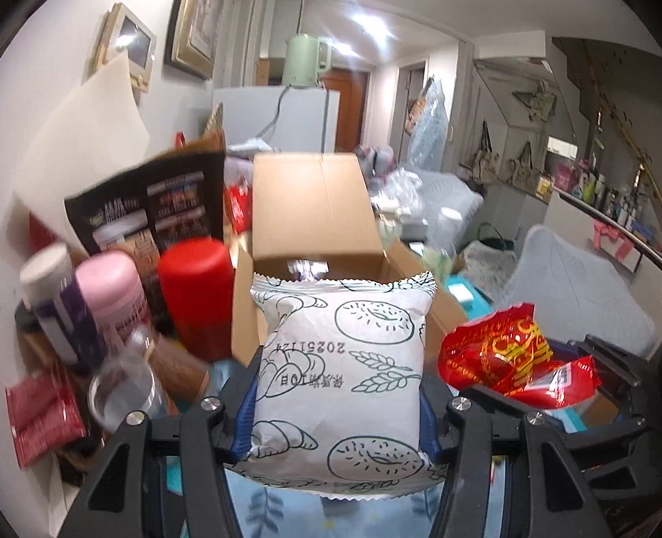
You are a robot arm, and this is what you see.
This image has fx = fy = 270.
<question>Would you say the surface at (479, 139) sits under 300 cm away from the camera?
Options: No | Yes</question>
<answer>Yes</answer>
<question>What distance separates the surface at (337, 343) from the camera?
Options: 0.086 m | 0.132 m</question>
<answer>0.086 m</answer>
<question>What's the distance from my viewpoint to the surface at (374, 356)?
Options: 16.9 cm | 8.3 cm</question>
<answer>8.3 cm</answer>
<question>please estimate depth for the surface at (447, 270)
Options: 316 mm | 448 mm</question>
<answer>448 mm</answer>
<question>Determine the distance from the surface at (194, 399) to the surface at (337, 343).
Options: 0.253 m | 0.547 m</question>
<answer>0.253 m</answer>
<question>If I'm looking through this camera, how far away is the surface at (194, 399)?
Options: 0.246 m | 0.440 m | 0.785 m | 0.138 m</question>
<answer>0.246 m</answer>
